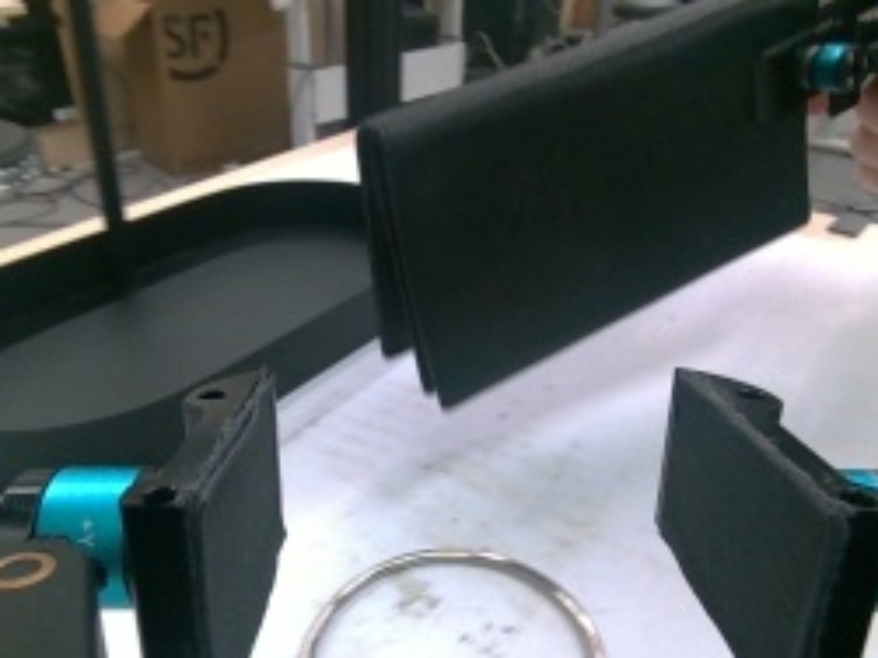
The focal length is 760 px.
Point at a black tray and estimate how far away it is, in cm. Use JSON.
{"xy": [36, 365], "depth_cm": 34.8}
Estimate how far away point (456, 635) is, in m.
0.227
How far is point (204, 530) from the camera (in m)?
0.075
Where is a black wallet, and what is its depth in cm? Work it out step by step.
Location: (571, 183)
Endpoints: (555, 57), (645, 304)
Apparent size = sqrt((645 - 555)**2 + (304 - 57)**2) = 263 px
True size ~ 9.4 cm
Depth = focal length * true size / apparent size = 760 * 9.4 / 263 = 27.2 cm
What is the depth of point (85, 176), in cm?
249.3
